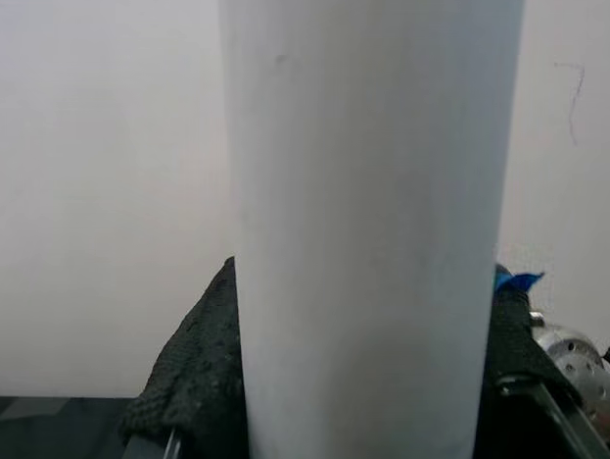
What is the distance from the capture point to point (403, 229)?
0.05 metres

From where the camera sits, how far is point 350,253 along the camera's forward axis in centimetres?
5.5

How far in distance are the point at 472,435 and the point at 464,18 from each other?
6.1cm

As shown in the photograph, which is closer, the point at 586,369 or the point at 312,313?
the point at 312,313

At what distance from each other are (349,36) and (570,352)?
0.849 feet

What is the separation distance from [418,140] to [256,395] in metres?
0.04

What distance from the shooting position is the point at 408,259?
0.06 metres

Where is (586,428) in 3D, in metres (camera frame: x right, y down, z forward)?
(0.041, 0.029, 0.058)

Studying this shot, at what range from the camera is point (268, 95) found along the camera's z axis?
5.3 cm

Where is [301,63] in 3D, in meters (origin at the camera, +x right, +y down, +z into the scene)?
(0.000, -0.021, 0.050)

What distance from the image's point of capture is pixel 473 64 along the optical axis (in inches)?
1.96

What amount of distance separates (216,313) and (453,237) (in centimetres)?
4.0

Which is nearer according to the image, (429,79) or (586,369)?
(429,79)

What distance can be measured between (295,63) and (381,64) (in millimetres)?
11

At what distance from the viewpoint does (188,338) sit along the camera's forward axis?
6.4 centimetres

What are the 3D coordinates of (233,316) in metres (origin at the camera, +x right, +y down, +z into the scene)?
(-0.012, 0.015, 0.068)

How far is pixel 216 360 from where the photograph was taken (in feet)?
0.20

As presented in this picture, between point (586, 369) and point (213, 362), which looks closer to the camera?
point (213, 362)

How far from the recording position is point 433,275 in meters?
0.06

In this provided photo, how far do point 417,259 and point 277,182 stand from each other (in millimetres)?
22

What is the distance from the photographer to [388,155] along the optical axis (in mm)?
51
